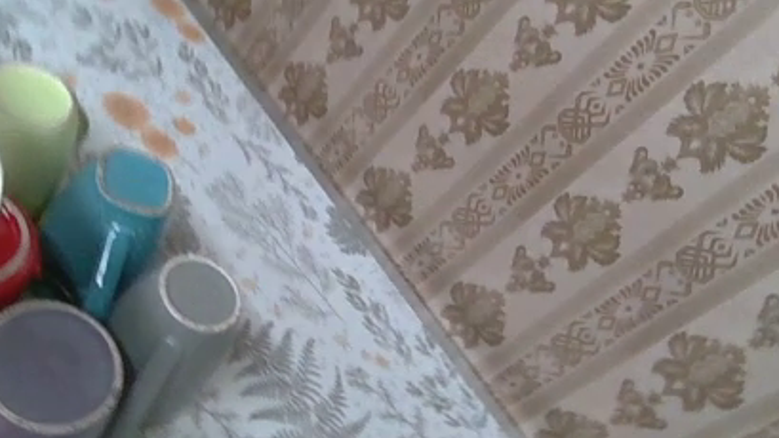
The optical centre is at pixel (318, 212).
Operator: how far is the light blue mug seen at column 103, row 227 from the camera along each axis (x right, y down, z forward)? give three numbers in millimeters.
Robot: -127, 9, 442
